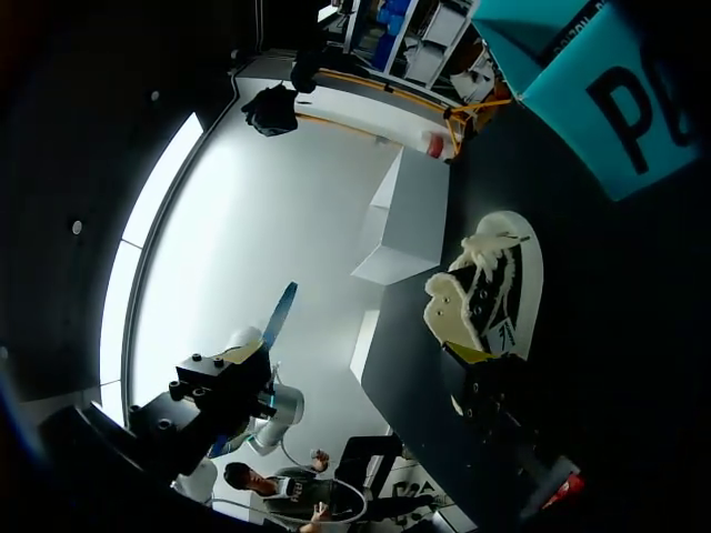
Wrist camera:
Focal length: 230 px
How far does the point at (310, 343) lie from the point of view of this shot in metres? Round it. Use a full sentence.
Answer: The point at (310, 343) is at a depth of 1.6 metres.
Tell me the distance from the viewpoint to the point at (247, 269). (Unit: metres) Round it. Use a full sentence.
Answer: From the lens, the point at (247, 269) is about 1.6 metres away.
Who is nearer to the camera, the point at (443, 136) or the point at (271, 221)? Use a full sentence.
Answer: Comparing the point at (443, 136) and the point at (271, 221), the smaller distance from the camera belongs to the point at (271, 221).
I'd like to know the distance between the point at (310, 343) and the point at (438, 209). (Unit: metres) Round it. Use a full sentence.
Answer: The vector from the point at (310, 343) to the point at (438, 209) has a length of 1.4 metres.
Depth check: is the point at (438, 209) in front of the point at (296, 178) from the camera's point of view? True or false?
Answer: True
